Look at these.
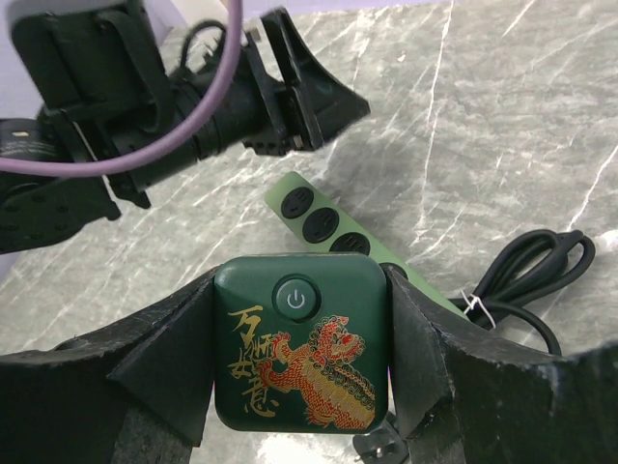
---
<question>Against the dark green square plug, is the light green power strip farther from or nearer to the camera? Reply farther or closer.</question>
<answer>farther</answer>
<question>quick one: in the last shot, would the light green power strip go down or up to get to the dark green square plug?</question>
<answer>down</answer>
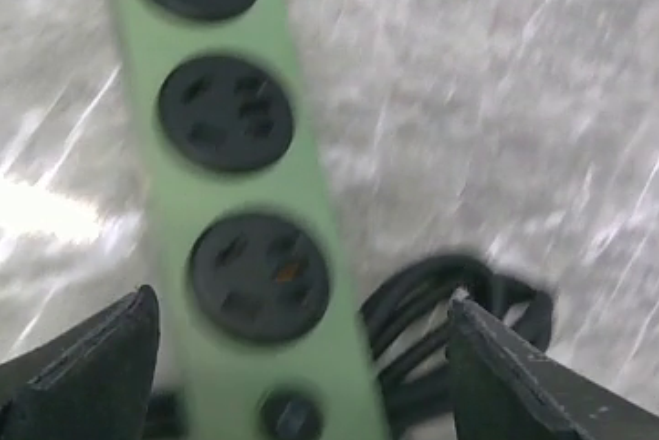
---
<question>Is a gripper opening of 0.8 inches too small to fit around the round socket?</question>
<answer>yes</answer>
